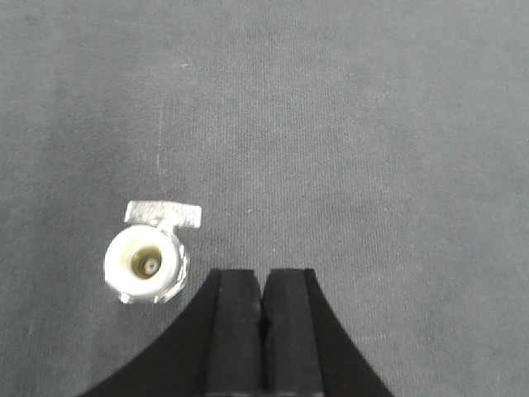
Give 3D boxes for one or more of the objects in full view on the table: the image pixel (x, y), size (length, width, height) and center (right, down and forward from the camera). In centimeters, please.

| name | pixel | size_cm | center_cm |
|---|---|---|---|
| white metal valve | [146, 261] | [6.2, 4.6, 8.9] | [-6.7, 3.4, 26.1] |

